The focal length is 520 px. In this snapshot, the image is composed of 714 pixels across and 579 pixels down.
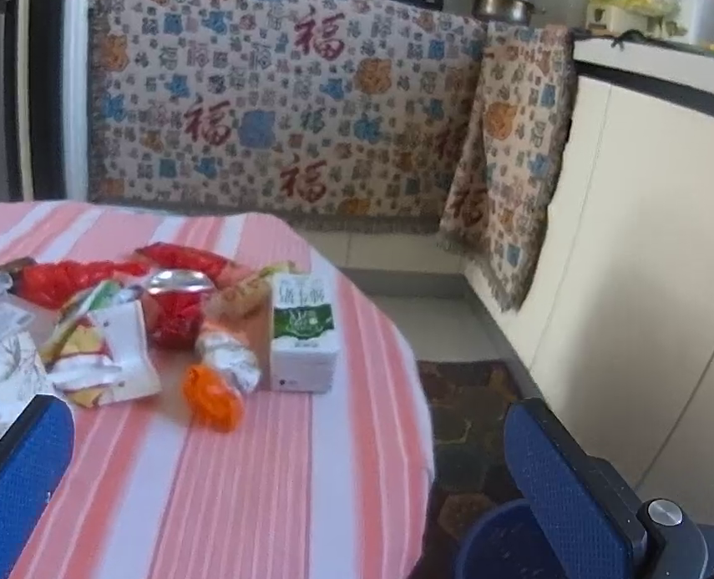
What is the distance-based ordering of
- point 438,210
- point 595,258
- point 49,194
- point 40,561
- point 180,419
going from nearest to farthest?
point 40,561, point 180,419, point 595,258, point 49,194, point 438,210

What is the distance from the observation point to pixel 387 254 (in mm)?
1418

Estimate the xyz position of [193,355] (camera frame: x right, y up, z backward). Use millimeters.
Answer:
(-130, -54, -394)

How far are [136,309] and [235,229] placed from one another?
26.9cm

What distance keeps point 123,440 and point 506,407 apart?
99.8 cm

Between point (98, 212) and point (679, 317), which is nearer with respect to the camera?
point (98, 212)

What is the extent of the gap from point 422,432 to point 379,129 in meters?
0.984

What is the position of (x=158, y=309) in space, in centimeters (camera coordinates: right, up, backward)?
(-15.5, -1.7, -38.0)

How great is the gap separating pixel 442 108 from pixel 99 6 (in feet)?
2.851

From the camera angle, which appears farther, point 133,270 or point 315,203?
point 315,203

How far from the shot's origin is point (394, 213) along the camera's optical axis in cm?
133.9

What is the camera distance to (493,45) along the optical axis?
112.6 cm

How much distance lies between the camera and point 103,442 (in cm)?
29.3

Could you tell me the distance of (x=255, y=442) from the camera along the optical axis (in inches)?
12.71

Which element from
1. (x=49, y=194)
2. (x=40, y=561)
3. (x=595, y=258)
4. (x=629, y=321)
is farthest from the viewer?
(x=49, y=194)

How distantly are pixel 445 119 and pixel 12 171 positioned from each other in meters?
1.101

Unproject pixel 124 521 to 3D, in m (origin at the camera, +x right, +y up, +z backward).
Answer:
(-0.125, -0.133, -0.245)

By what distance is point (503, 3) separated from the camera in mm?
1150

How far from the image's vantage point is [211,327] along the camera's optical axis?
1.228ft

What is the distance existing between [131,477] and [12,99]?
1116 millimetres

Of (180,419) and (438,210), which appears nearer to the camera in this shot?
(180,419)

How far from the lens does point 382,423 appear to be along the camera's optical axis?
0.358m

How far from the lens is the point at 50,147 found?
3.352ft
